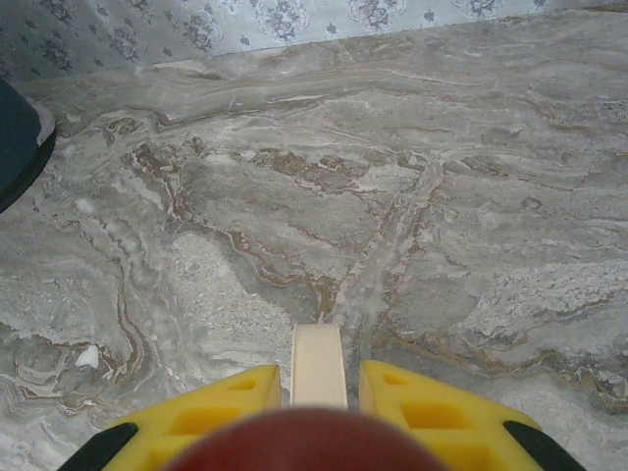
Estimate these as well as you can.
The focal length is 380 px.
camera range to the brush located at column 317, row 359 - 0.163 metres
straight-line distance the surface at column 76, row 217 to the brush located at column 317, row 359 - 0.359 metres
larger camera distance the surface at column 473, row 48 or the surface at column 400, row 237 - the surface at column 473, row 48
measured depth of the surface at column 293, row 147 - 0.391 metres
